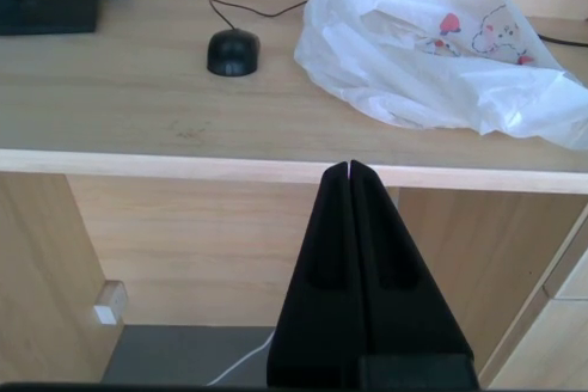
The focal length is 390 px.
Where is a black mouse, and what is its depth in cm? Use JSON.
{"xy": [234, 44], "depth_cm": 38.4}
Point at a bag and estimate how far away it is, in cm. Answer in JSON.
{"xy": [453, 26], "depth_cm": 47.5}
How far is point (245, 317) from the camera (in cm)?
114.7
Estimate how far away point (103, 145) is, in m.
0.270
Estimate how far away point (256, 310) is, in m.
1.128
